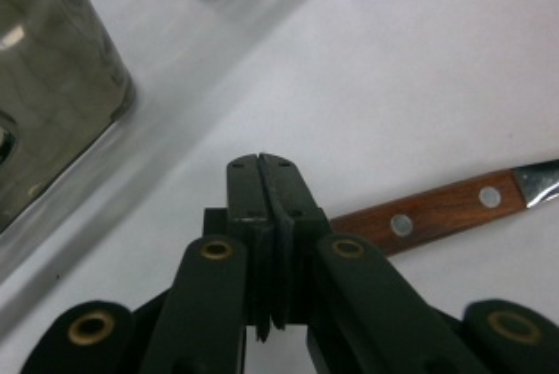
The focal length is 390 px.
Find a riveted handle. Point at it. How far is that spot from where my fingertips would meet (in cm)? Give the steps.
Where the fingertips would meet: at (259, 185), depth ≈ 11.4 cm
Riveted handle: at (440, 212), depth ≈ 10.8 cm
Forward = object depth - fingertip depth = 10.8 - 11.4 = -0.6 cm
Right of the fingertips ≈ 5.0 cm
Down from the fingertips ≈ 0.7 cm
Distance = √(forward² + right² + down²) = √((-0.6)² + 5.0² + 0.7²) = 5.1 cm
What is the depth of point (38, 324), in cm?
11.3
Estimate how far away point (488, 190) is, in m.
0.11
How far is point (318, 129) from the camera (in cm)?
12.6
